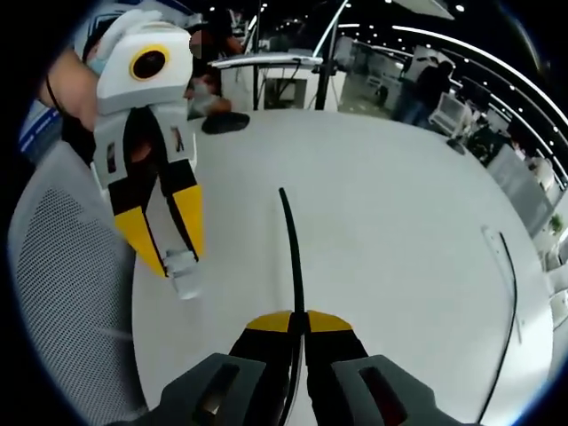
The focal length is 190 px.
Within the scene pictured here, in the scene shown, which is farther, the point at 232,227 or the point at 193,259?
the point at 232,227

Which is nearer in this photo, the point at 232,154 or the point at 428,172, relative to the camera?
the point at 232,154

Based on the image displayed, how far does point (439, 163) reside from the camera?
1.237 ft

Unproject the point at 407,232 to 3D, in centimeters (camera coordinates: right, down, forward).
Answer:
(15.4, 1.7, 21.7)

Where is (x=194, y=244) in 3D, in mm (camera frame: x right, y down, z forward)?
(-64, 16, 110)

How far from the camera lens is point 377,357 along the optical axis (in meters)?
0.050

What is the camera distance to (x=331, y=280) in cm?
17.1

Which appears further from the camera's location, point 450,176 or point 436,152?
point 436,152

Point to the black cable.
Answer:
[290, 239]

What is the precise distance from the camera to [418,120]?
7.046 feet

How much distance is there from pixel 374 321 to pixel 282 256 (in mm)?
112

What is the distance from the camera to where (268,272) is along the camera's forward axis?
0.170 meters

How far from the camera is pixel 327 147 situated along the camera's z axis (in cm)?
31.9

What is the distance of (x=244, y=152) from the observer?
0.288 m

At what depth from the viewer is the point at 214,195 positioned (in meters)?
0.223

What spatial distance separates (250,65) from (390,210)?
0.427 meters

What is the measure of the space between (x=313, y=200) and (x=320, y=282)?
4.18 inches

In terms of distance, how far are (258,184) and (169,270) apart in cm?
17.1
